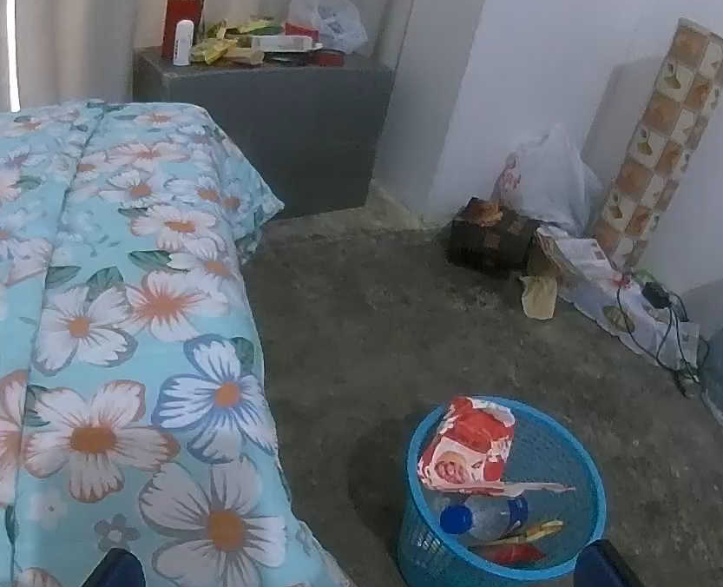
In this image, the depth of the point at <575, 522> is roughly 57.8 cm.
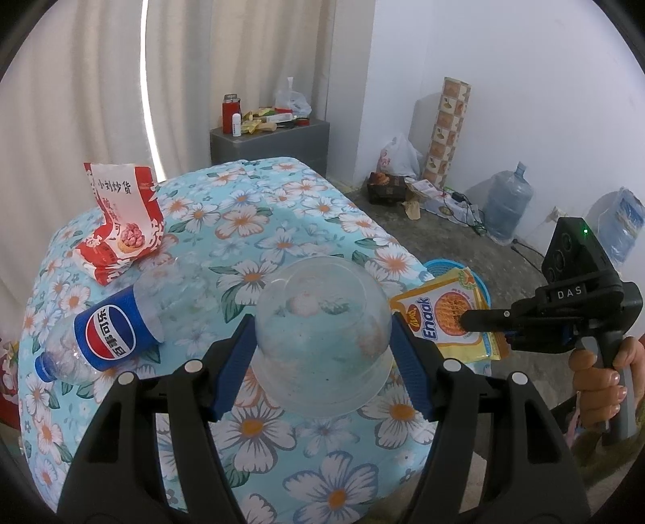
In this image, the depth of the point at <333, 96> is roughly 121.9 cm.
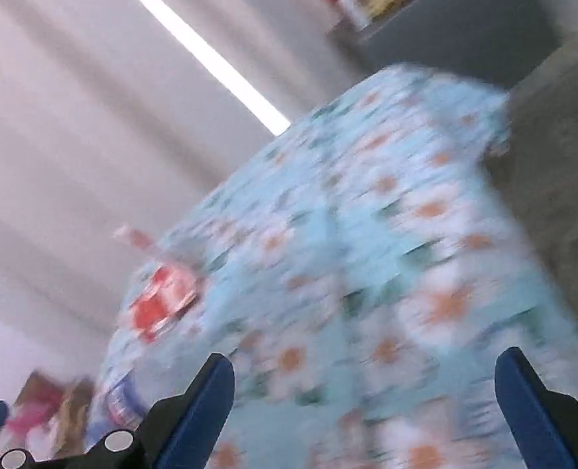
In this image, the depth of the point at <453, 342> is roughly 22.3 cm.
